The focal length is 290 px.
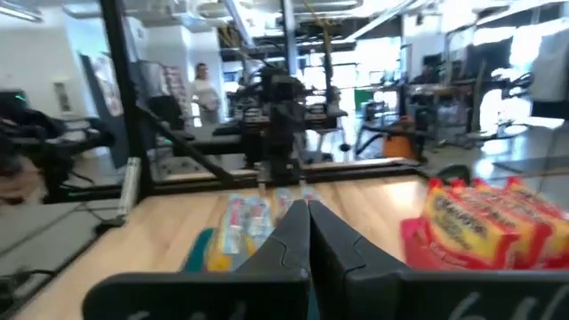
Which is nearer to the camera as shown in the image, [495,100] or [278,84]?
[278,84]

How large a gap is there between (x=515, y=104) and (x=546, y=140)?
2.228 ft

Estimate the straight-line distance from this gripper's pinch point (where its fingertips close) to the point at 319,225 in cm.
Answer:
2.5

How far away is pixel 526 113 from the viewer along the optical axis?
4422 millimetres

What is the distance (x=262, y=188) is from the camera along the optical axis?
0.742 meters

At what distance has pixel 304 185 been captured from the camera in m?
0.749

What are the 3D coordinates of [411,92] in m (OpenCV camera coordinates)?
(1.872, -0.997, 4.224)

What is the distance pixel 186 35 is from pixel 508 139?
5.145 m

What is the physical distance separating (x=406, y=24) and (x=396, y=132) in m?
2.445

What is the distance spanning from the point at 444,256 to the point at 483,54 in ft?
15.129

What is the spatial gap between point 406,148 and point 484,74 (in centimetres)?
179.2

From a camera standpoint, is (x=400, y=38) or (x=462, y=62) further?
(x=400, y=38)

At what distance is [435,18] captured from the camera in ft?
15.190

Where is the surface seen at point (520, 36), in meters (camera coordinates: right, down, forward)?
(3.573, -1.868, 4.318)

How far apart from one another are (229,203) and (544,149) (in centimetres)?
462.4

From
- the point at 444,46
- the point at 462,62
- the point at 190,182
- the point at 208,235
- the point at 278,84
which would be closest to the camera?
the point at 208,235

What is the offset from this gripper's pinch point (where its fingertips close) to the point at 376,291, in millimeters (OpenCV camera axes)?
(5, 4, -60)

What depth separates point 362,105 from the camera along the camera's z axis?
470.2cm

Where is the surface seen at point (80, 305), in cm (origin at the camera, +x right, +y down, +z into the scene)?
(-25.9, 18.4, 36.6)

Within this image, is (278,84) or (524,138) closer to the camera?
(278,84)

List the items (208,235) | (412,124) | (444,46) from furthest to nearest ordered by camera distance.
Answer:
(444,46) > (412,124) > (208,235)

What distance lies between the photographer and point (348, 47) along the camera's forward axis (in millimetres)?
4719

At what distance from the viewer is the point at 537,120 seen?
171.51 inches

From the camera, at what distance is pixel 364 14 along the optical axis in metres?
4.666

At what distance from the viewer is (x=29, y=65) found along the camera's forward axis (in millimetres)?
3917

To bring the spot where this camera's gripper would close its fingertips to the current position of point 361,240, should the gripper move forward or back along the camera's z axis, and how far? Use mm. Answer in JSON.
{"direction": "back", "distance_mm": 36}

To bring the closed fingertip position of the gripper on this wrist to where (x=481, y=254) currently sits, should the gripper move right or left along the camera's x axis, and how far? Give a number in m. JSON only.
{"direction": "right", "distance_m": 0.187}
